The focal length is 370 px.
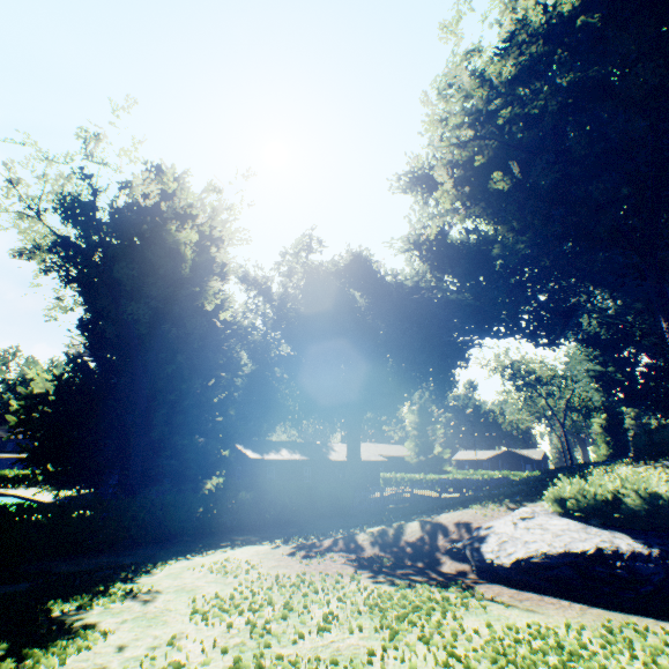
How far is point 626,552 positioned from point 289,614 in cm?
658

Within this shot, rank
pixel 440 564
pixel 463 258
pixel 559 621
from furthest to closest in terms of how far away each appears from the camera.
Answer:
pixel 463 258 → pixel 440 564 → pixel 559 621

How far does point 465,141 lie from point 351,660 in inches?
964

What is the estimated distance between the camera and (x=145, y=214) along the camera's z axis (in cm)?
2560

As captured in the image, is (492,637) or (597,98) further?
(597,98)

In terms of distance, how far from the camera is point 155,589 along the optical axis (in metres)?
7.41

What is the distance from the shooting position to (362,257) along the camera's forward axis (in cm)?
3904

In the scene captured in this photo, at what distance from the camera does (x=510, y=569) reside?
834 centimetres

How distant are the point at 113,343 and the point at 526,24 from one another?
84.2ft

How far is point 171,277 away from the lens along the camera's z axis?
21.8 meters

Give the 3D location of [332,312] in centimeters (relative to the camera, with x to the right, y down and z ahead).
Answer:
(-38, -253, 4105)

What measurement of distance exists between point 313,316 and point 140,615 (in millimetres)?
33744

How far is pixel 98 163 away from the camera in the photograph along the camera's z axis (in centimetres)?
1688

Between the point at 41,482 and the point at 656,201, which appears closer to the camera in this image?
the point at 656,201

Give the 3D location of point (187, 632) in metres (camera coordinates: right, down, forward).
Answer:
(-2.23, 4.48, 5.62)

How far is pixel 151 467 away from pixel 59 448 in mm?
4567

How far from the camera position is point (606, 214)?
19416 mm

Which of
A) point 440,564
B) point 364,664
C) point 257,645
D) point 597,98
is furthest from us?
point 597,98

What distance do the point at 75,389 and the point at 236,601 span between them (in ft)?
56.4

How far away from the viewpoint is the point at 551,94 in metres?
17.5

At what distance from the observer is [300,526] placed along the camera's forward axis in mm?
20453

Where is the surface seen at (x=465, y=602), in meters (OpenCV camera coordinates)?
(2.36, 4.87, 6.98)

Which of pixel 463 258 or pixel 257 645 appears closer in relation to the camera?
pixel 257 645
